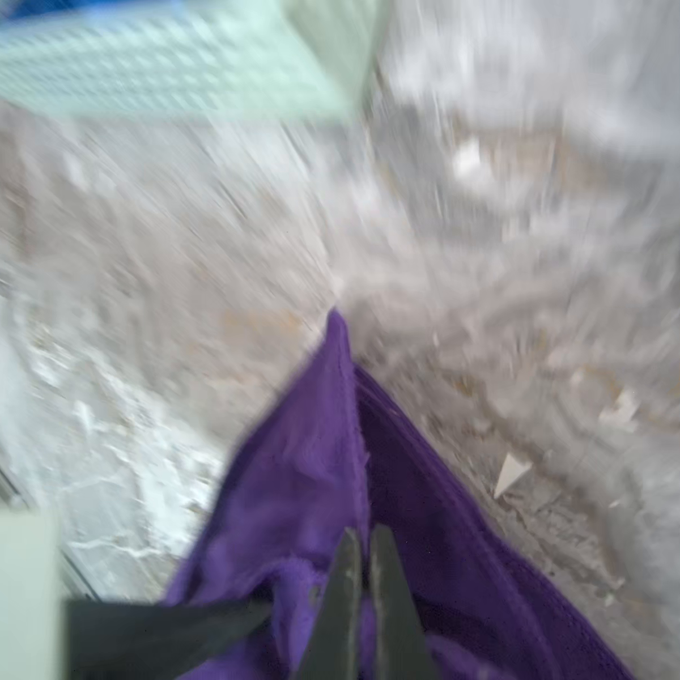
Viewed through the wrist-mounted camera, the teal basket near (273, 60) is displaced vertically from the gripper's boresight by 4.4 inches up.
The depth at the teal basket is 6.0 inches.
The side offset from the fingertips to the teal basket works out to 1.3 inches to the left.
